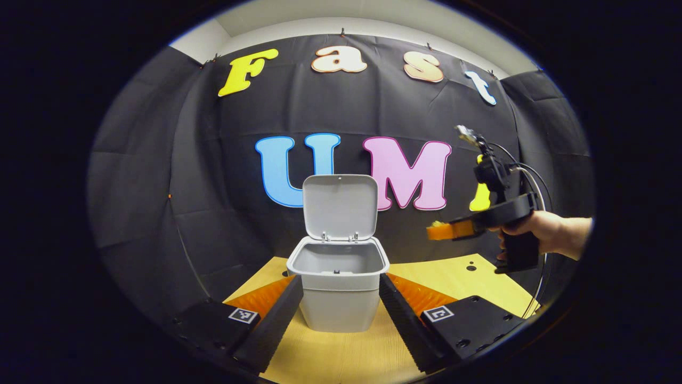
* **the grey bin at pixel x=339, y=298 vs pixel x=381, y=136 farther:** pixel x=381, y=136
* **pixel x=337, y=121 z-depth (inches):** 22.4
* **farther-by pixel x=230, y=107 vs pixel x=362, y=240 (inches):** 2.9
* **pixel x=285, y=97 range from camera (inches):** 21.3
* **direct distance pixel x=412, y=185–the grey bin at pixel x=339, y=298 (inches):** 20.2
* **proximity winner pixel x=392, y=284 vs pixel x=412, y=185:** pixel x=392, y=284
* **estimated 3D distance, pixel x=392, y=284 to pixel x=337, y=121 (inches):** 23.8
